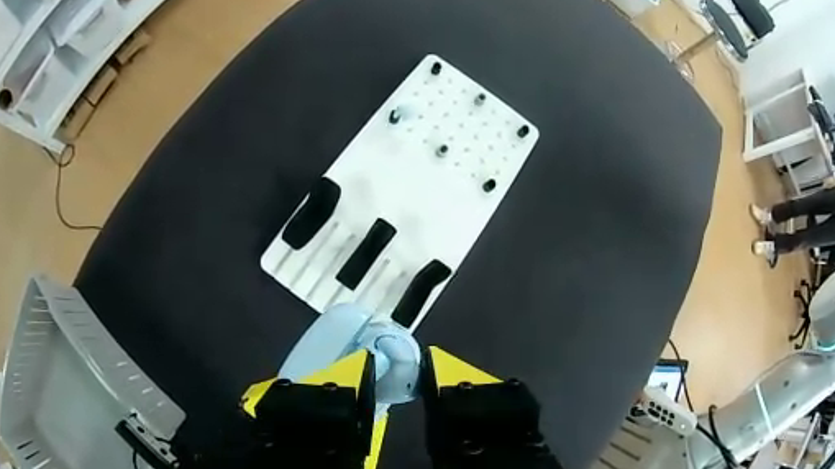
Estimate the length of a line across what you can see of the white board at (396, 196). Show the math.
True size ≈ 15.8 cm
Endpoints: (341, 155), (468, 250)
Size in pixels = √((468 − 341)² + (250 − 155)²) = 159 px
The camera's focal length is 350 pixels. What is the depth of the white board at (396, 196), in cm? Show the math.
Depth = focal length × true size / size in pixels = 350 × 15.8 / 159 = 34.8 cm
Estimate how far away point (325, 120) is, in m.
0.347
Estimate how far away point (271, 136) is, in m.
0.337
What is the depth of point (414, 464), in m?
0.308
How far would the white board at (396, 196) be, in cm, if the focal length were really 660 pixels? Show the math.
Depth = focal length × true size / size in pixels = 660 × 15.8 / 159 = 65.6 cm
